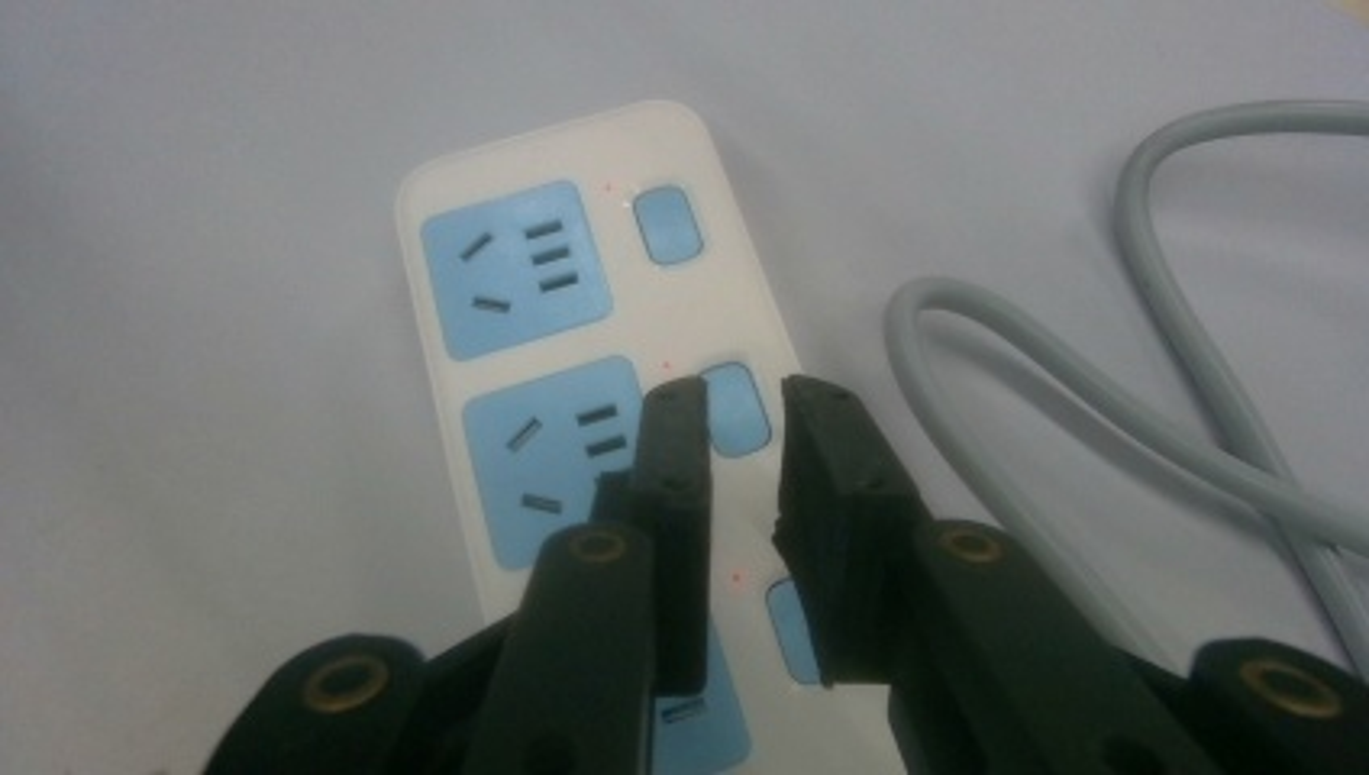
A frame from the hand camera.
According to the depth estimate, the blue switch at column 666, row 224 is 5.8 in from the camera.
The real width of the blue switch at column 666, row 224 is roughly 0.4 in.
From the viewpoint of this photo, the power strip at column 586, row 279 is 5.6 in away.
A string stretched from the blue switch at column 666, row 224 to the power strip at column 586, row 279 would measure 0.8 in.
